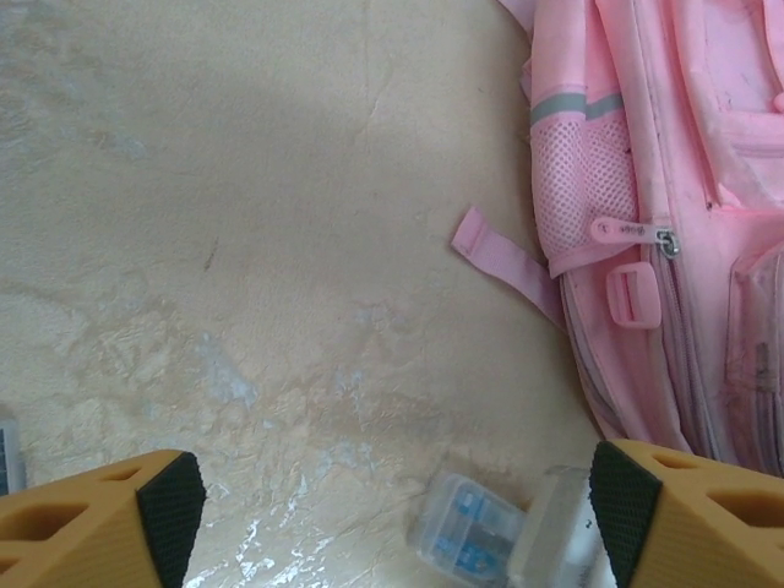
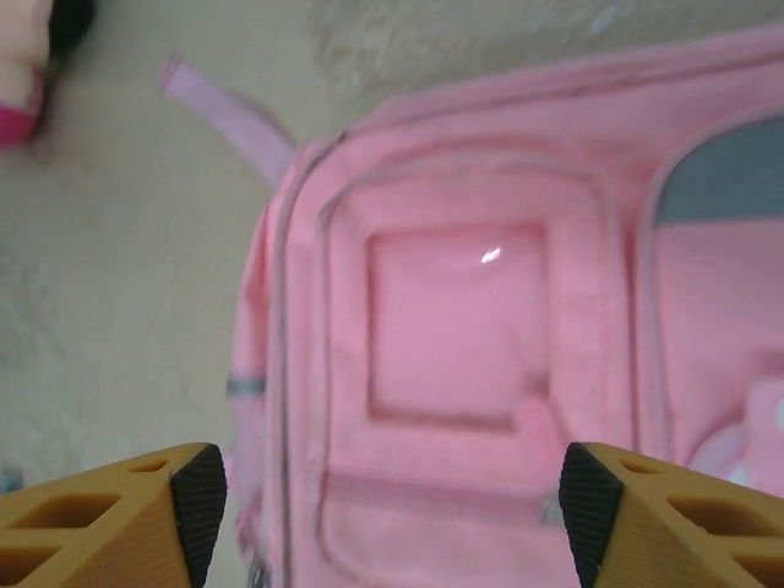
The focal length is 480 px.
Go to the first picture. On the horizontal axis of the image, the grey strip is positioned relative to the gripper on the right.
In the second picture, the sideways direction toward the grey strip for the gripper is left.
